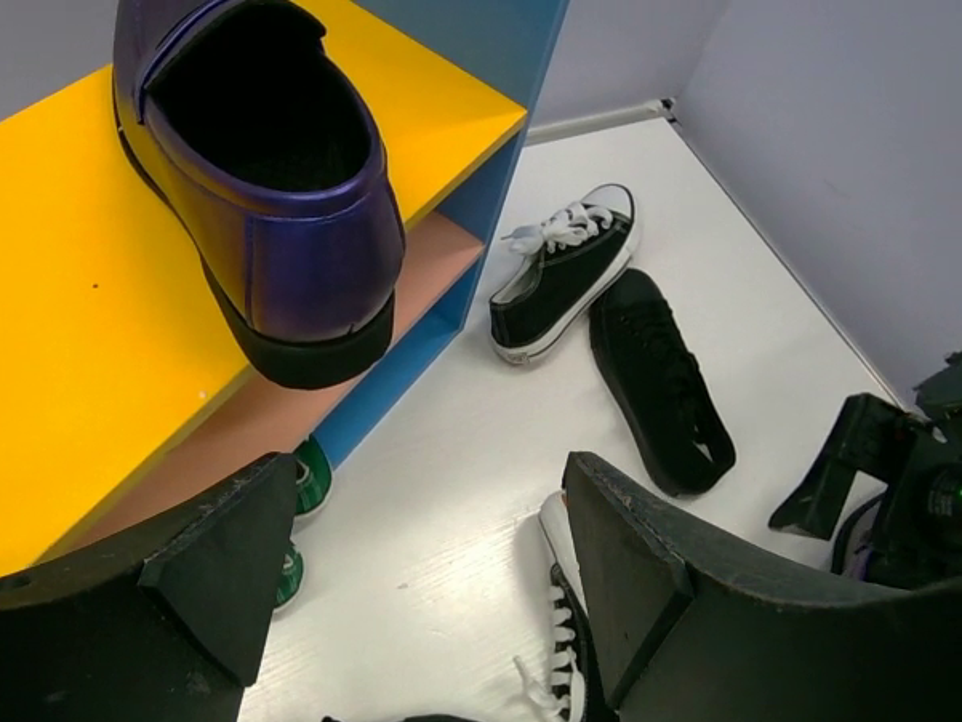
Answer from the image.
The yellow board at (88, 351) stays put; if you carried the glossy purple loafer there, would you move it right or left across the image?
left

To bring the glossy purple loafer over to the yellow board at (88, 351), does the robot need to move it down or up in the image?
down

